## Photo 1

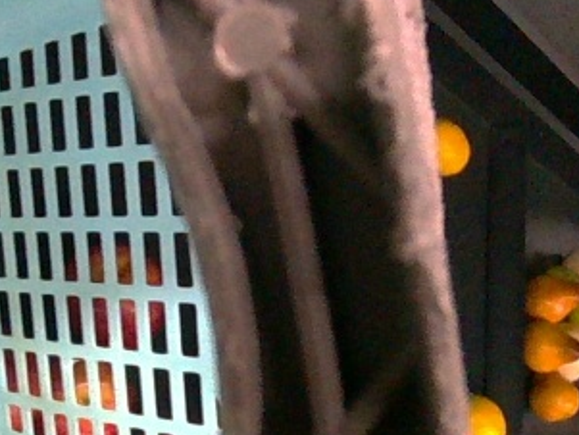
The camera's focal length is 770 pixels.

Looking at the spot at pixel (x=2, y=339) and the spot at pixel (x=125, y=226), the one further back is the spot at pixel (x=2, y=339).
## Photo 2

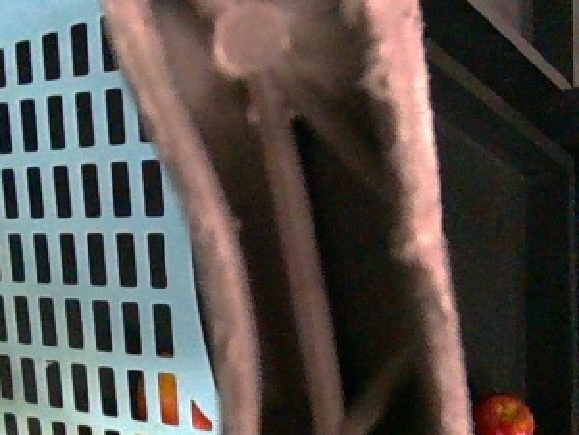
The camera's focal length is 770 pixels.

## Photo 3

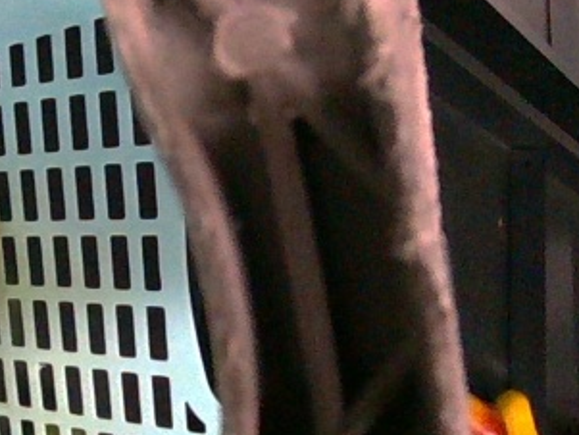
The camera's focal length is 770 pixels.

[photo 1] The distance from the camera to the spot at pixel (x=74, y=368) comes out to 0.309 meters.
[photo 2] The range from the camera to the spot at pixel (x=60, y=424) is 0.304 meters.
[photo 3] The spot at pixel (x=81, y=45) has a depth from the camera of 0.274 meters.
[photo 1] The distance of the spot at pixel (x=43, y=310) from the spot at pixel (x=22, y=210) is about 0.043 meters.
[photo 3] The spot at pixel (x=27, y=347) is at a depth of 0.308 meters.
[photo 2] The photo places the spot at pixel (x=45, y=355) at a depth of 0.299 meters.
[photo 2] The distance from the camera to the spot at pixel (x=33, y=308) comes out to 0.299 meters.
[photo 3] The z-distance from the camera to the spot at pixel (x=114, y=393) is 0.286 meters.
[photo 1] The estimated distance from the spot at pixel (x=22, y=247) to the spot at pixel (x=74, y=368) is 0.056 meters.
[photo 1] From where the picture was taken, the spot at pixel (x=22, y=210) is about 0.310 meters away.
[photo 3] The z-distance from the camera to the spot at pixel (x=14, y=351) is 0.314 meters.
